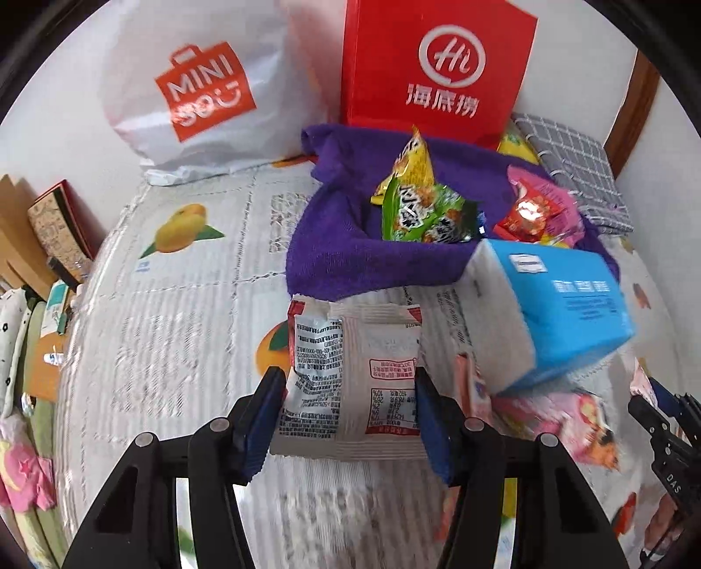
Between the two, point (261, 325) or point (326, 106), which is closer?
point (261, 325)

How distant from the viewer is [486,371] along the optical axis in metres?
0.152

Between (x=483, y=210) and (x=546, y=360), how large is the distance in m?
0.200

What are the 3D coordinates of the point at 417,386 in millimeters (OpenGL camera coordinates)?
(28, -32, -99)

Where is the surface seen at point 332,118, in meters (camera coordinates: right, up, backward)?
(-0.016, 0.238, -0.286)

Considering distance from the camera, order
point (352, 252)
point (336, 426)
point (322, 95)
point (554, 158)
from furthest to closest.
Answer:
point (554, 158), point (322, 95), point (352, 252), point (336, 426)

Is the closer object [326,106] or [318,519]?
[318,519]

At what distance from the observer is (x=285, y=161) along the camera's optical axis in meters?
0.280

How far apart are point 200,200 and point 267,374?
22.6 cm

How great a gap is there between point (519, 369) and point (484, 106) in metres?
0.324

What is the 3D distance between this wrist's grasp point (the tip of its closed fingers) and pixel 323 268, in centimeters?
6.8

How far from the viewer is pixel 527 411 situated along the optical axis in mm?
121

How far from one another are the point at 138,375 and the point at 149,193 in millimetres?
238

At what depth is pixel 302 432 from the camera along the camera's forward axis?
3.80 inches

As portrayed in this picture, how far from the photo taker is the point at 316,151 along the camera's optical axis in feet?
0.862

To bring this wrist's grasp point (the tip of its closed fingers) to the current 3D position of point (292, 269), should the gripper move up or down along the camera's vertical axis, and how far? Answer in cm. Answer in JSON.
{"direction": "up", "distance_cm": 5.7}

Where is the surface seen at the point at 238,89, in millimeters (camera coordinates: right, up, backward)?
(-101, 205, -180)

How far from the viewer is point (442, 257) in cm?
17.0

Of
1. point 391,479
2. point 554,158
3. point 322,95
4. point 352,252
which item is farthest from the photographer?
point 554,158

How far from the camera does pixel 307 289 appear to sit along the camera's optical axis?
17.0cm

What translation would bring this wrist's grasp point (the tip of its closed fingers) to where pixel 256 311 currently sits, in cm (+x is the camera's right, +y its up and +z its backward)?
(-5.9, 3.0, -4.3)

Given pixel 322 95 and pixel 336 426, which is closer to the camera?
pixel 336 426

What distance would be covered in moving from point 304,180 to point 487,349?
228mm

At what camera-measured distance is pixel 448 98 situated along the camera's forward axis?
9.31 inches

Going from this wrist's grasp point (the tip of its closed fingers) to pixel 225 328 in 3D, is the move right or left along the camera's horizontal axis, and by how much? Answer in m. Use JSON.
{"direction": "left", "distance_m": 0.078}

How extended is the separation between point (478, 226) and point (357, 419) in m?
0.170

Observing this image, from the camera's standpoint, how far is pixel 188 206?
9.09 inches
